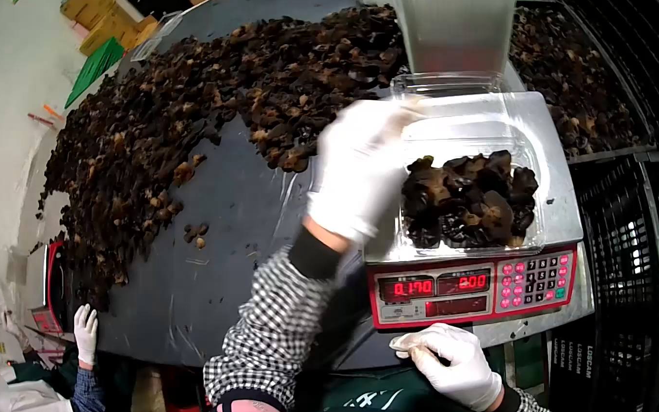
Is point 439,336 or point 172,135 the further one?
point 172,135

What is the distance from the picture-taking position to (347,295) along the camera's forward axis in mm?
449

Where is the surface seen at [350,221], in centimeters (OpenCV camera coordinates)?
(1.8, 1.3, 25.3)

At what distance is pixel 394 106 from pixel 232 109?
19.28 inches

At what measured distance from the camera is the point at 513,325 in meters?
0.357

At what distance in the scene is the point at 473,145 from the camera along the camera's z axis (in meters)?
0.340

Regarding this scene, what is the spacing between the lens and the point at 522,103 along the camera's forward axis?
34.2 centimetres

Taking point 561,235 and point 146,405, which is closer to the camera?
point 561,235

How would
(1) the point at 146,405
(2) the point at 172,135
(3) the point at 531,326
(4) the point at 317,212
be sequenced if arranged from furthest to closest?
(1) the point at 146,405, (2) the point at 172,135, (3) the point at 531,326, (4) the point at 317,212

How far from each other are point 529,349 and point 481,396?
37.28 inches

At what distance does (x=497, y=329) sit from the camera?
362mm

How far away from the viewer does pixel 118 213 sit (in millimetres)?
591

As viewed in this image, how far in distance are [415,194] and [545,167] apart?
0.195 metres

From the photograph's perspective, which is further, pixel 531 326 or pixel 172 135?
pixel 172 135

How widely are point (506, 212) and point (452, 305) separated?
15.0 centimetres

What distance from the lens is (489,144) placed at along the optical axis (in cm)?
33.5

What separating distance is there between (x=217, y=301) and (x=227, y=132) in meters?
0.365

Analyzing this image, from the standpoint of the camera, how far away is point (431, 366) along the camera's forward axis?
0.270 metres

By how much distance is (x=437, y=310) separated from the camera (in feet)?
1.197

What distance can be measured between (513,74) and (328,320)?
59.0cm

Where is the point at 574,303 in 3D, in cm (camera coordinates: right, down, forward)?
(39.0, 15.2, 33.4)

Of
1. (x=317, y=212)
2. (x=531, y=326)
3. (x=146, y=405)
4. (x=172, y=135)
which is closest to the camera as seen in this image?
(x=317, y=212)

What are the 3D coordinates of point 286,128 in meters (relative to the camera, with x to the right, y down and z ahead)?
(-0.080, -0.146, 0.547)
